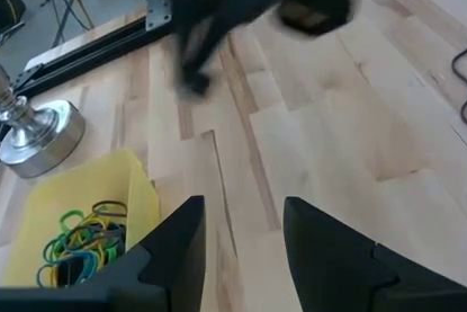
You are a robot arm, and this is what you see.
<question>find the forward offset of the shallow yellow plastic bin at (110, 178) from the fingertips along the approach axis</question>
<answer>~25.3 cm</answer>
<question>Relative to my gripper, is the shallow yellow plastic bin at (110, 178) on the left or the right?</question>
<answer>left</answer>
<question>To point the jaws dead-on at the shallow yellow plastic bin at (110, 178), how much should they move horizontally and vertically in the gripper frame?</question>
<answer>left by 11.8 cm and down by 10.5 cm</answer>
